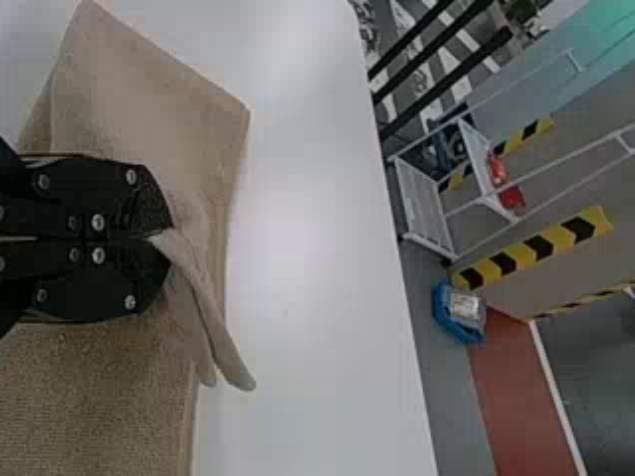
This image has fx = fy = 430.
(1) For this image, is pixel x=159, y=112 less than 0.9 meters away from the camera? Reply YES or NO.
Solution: YES
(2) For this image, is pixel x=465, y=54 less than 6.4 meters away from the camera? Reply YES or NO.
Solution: YES
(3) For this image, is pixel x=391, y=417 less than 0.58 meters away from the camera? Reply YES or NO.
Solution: YES
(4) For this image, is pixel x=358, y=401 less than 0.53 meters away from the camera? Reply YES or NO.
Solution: YES
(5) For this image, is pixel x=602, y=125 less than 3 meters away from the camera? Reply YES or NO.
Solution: YES
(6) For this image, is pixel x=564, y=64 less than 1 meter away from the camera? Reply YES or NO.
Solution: NO
